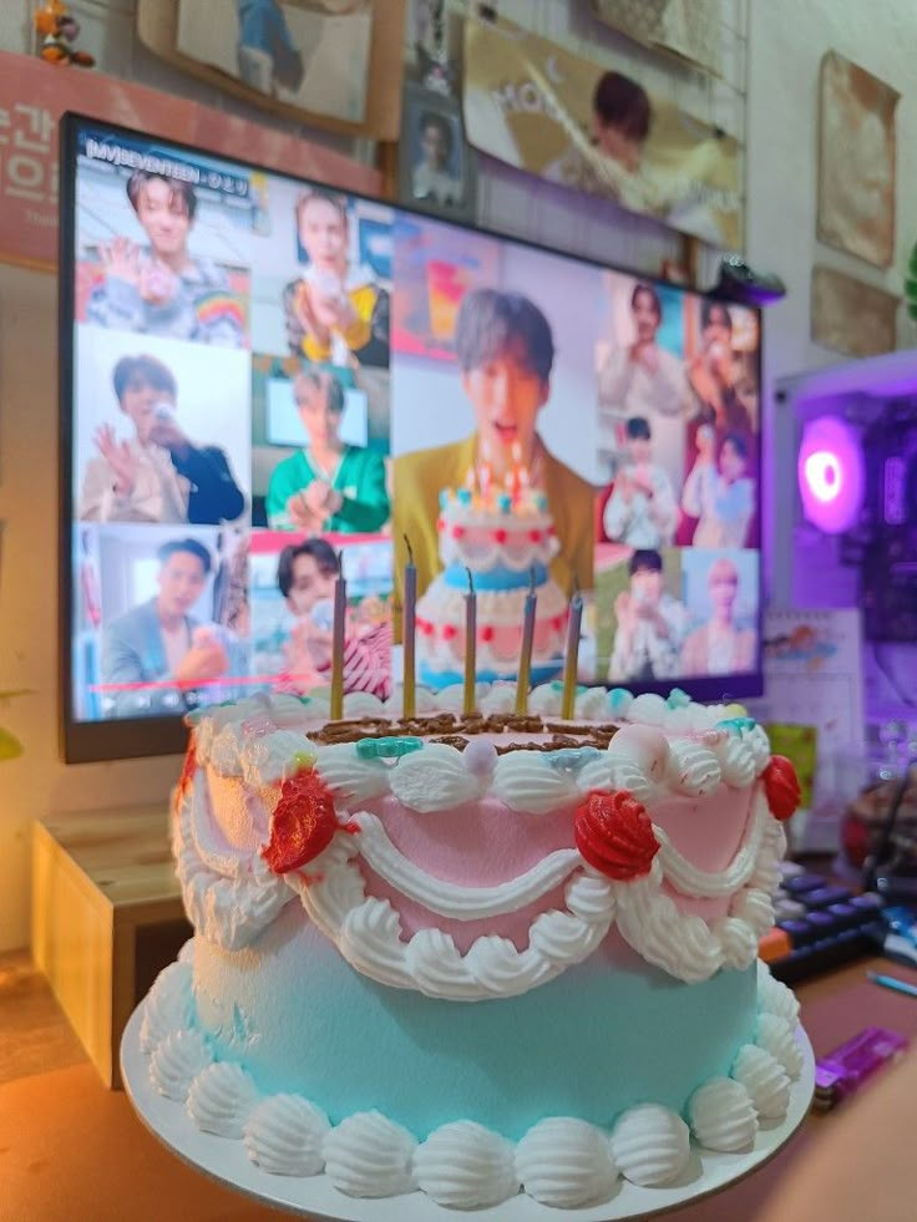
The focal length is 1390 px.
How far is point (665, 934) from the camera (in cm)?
36.7
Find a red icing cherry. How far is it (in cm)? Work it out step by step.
Position in the image: (300, 822)
Edge pixels: (283, 873), (317, 772)
Apparent span = sqrt((317 - 283)^2 + (873 - 772)^2) = 107 px
True span ≈ 2.7 cm
Depth = focal length * true span / apparent span = 1390 * 2.7 / 107 = 35.1 cm
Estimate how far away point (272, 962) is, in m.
0.374
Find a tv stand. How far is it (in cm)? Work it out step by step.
Position in the image: (105, 918)
Edge pixels: (105, 1083), (107, 811)
Apparent span = sqrt((107 - 105)^2 + (1083 - 811)^2) = 272 px
True span ≈ 9.8 cm
Depth = focal length * true span / apparent span = 1390 * 9.8 / 272 = 50.1 cm
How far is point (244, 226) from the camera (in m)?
0.579
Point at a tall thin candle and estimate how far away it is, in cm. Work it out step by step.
Position in the image: (409, 633)
Edge pixels: (406, 536), (408, 716)
Apparent span = sqrt((408 - 406)^2 + (716 - 536)^2) = 180 px
True span ≈ 5.7 cm
Depth = focal length * true span / apparent span = 1390 * 5.7 / 180 = 44.0 cm
